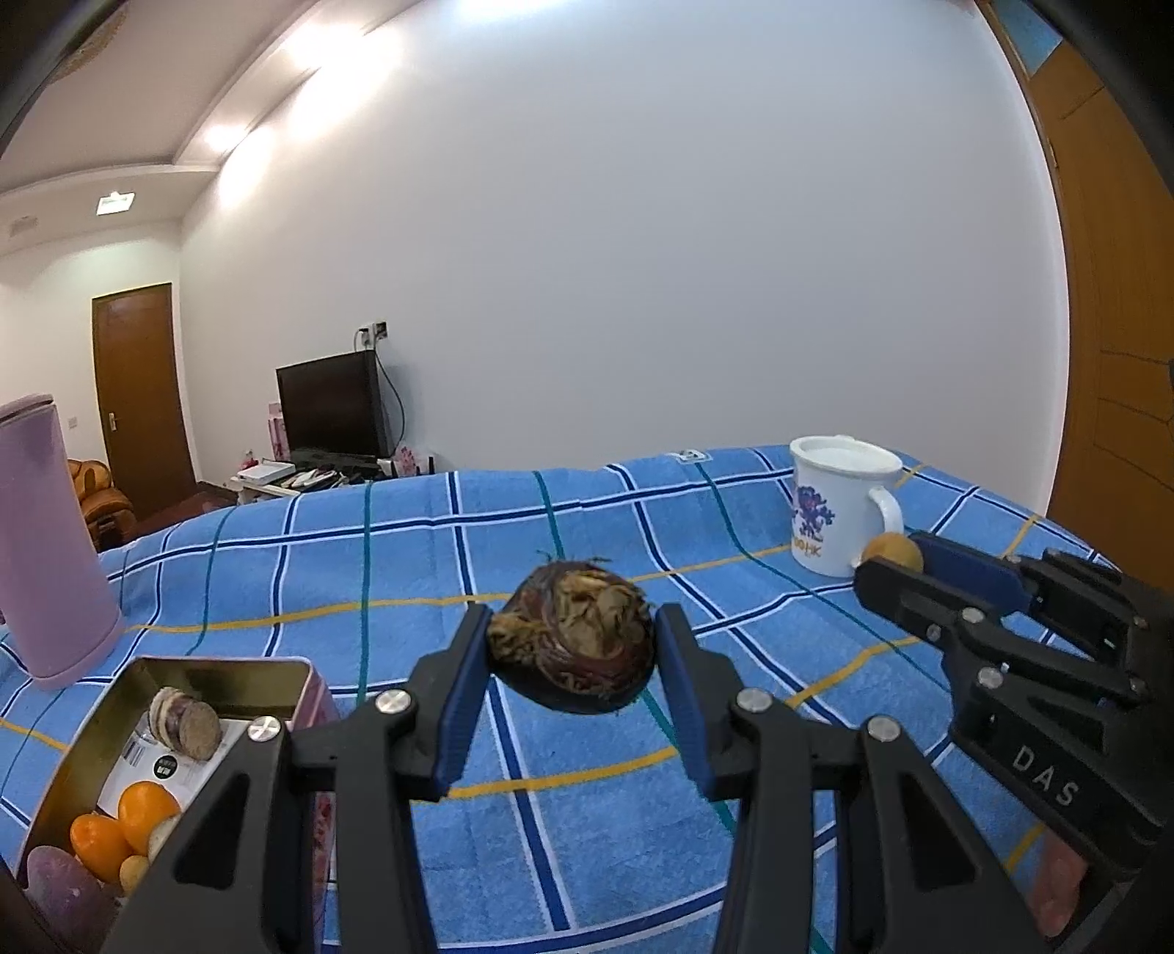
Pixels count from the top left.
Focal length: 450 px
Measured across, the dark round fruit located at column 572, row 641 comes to 41 mm.
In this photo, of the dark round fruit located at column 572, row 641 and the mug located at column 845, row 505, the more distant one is the mug.
